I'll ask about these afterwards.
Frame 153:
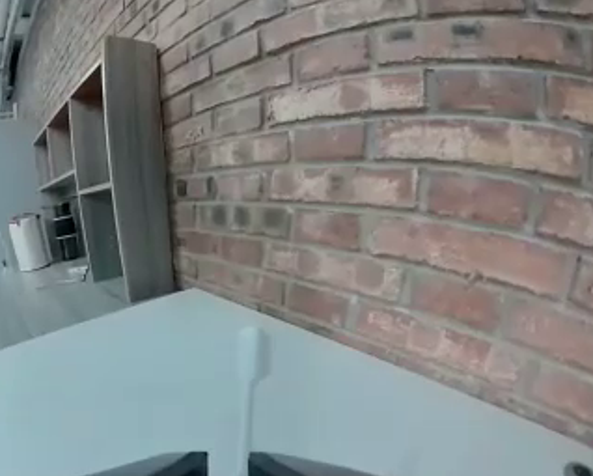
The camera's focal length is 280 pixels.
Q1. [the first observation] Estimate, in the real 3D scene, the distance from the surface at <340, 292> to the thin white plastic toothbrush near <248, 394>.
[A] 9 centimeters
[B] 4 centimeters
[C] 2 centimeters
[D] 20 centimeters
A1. [D]

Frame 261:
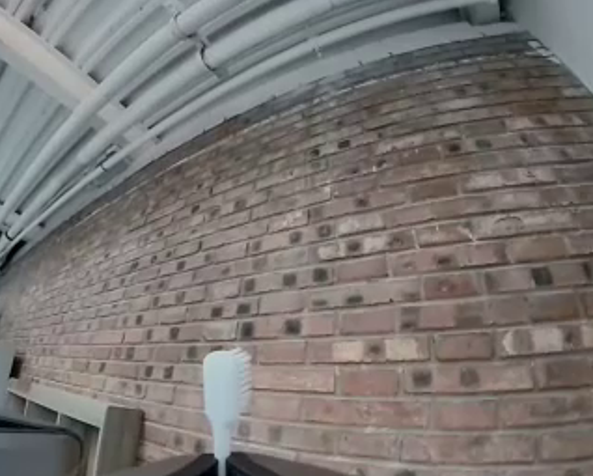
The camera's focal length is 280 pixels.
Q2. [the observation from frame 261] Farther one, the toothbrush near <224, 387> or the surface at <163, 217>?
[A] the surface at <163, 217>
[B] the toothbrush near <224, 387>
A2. [A]

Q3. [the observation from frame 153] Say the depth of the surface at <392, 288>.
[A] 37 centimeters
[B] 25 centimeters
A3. [A]

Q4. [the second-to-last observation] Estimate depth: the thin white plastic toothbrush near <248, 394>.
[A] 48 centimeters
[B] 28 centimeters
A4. [B]

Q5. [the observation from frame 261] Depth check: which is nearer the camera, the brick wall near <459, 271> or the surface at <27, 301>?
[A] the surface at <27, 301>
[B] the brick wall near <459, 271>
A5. [B]

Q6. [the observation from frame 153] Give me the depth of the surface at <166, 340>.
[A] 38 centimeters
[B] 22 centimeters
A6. [A]

